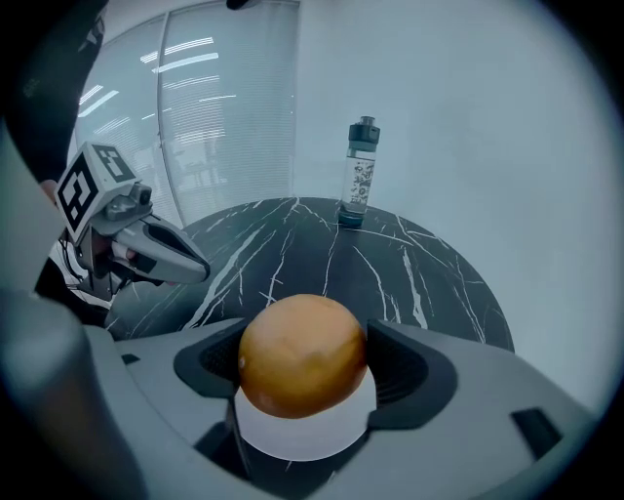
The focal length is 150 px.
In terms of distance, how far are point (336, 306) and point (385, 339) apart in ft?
0.129

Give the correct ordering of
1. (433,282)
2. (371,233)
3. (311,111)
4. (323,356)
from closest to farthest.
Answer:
(323,356)
(433,282)
(371,233)
(311,111)

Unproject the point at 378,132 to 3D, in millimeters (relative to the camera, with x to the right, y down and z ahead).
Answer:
(146, -251, 254)

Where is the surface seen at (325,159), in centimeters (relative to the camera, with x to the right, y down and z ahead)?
(9.2, -59.3, 90.2)

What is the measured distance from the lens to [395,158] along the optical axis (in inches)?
20.09

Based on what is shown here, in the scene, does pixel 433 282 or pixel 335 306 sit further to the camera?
pixel 433 282

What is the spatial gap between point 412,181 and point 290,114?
1005 millimetres

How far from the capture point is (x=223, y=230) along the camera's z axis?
13.30 inches

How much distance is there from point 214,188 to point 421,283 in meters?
1.343

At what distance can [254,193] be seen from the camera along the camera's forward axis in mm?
1065

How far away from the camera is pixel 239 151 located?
90.2cm

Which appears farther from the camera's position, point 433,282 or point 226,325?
point 433,282

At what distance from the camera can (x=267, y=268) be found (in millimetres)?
242

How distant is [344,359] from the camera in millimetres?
69

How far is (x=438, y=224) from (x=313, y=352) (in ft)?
1.828

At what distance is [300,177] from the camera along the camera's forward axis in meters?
1.045

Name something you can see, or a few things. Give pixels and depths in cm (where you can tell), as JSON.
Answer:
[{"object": "orange", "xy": [302, 354], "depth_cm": 6.2}, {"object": "round black marble table", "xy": [391, 268], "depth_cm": 25.5}, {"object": "clear water bottle", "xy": [359, 174]}, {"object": "small white plate", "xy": [296, 437]}]

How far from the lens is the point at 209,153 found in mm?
855
